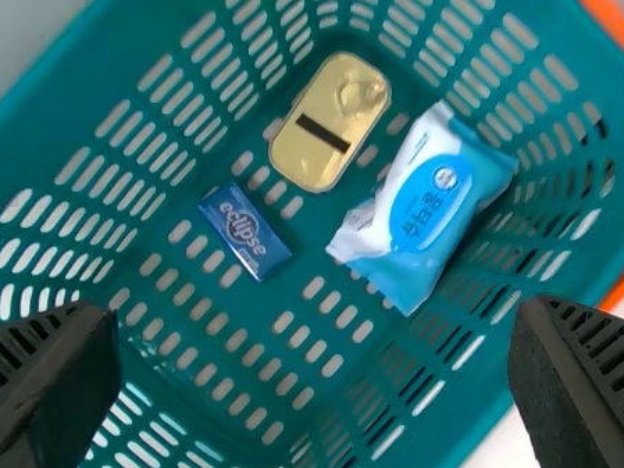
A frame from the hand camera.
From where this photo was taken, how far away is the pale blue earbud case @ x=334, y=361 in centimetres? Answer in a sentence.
No pale blue earbud case in view, so I can't say.
Find a gold-topped tin. Give the pixel, then the depth in centimetres.
x=331, y=122, 40.2 cm
